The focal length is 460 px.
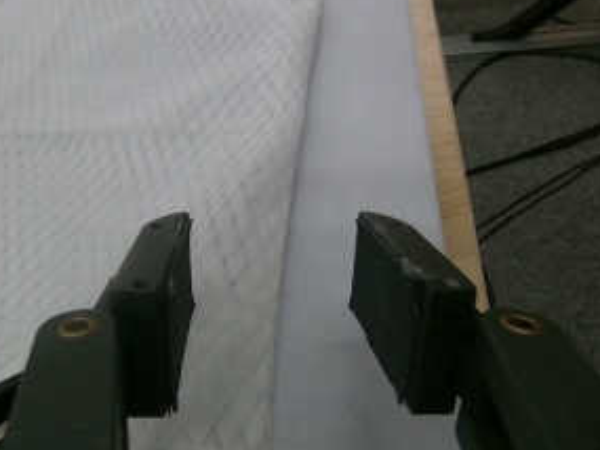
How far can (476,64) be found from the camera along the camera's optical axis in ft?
4.043

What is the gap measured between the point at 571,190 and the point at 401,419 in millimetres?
1023

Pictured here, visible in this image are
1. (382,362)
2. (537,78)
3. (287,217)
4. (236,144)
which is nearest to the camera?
(382,362)

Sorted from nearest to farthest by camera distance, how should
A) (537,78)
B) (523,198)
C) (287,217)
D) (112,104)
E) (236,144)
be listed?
(287,217)
(236,144)
(112,104)
(523,198)
(537,78)

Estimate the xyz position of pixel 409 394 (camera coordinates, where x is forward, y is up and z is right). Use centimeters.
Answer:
(8.0, -2.9, 1.8)

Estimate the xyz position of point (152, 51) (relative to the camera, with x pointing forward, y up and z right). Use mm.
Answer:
(205, 80, -68)

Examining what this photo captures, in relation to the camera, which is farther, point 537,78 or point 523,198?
point 537,78

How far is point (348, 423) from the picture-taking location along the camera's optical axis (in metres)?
0.108

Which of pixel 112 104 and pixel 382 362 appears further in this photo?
pixel 112 104

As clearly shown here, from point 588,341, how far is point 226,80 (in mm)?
843

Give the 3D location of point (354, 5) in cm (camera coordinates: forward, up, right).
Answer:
(20.6, 9.6, 2.3)

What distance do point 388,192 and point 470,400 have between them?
0.080 meters

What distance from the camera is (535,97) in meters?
1.137

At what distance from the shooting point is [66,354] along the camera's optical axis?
6.0 cm

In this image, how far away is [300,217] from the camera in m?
0.143

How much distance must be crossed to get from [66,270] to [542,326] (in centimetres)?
13.1

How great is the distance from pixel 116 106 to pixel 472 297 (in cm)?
16.3

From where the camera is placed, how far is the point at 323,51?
189mm

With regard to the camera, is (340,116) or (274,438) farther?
(340,116)

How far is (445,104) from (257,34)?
0.085m

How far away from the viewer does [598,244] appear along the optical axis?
0.908 metres

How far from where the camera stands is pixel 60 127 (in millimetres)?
183

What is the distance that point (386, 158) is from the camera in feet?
0.506
